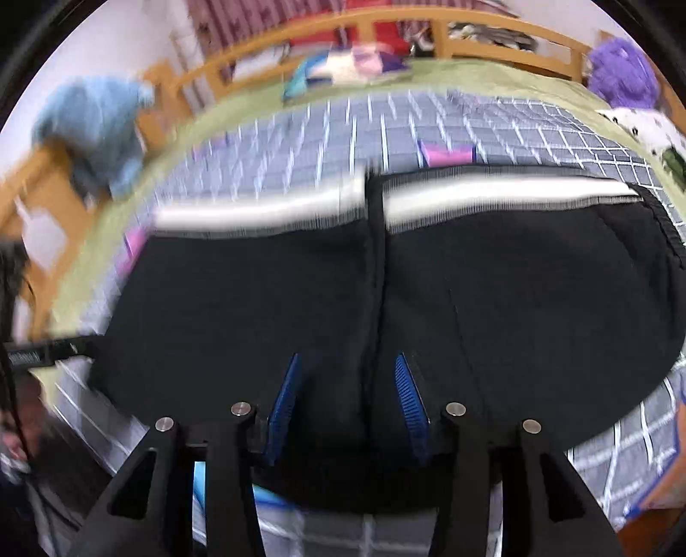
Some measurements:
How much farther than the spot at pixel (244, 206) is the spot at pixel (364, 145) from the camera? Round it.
By about 6 cm.

